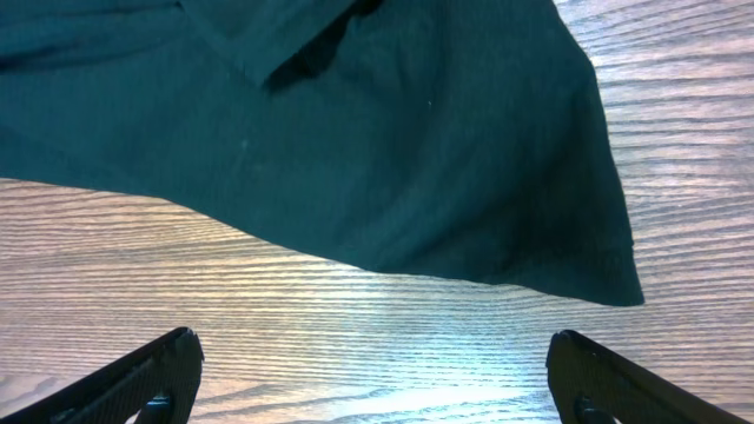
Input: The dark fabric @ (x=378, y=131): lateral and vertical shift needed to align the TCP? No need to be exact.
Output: Right 2 millimeters; up 27 millimeters
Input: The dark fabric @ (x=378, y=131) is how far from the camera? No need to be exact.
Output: 194 millimeters
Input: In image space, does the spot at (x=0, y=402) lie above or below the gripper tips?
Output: Below
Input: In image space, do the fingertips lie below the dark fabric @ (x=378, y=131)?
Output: Yes
